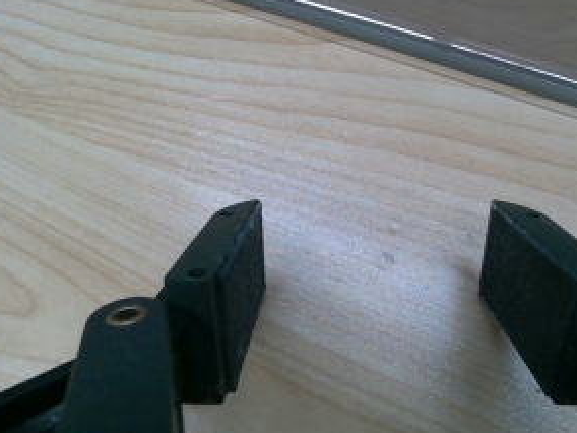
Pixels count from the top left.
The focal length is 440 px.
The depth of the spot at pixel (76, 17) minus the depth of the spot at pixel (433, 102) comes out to 3.9 centimeters.
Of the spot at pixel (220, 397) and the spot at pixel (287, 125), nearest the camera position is the spot at pixel (220, 397).
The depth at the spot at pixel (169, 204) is 12.5 centimeters.
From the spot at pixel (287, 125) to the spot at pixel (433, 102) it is 4.6 centimeters.
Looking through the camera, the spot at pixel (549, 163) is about 11.7 centimeters away.
